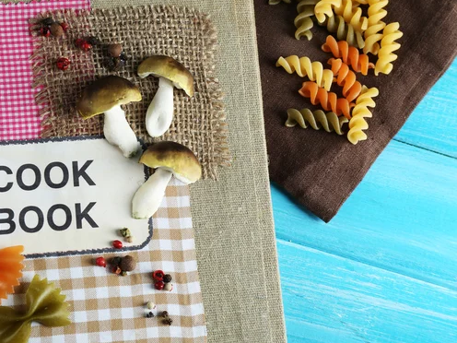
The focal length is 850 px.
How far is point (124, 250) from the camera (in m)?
0.406
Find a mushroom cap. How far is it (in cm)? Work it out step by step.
Position in the image: (106, 95)
Edges: (76, 105), (135, 86)
Size in the image = sqrt((135 - 76)^2 + (105 - 86)^2) = 62 px
Actual size: about 2.9 cm
Distance from the camera = focal length * actual size / size in the image = 850 * 2.9 / 62 = 39.8 cm
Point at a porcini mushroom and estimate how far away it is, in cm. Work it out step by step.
Position in the image: (164, 90)
Edges: (158, 136), (169, 56)
Size in the image = sqrt((169 - 158)^2 + (136 - 56)^2) = 81 px
Actual size: about 3.8 cm
Distance from the camera = focal length * actual size / size in the image = 850 * 3.8 / 81 = 39.9 cm
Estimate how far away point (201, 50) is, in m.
0.417
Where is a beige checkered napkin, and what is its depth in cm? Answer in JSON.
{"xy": [125, 296], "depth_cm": 40.6}
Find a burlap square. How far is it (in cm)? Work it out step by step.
Position in the image: (138, 46)
Edges: (35, 42), (221, 100)
Size in the image = sqrt((221 - 35)^2 + (100 - 42)^2) = 195 px
Actual size: about 9.5 cm
Distance from the camera = focal length * actual size / size in the image = 850 * 9.5 / 195 = 41.4 cm
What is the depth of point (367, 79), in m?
0.468
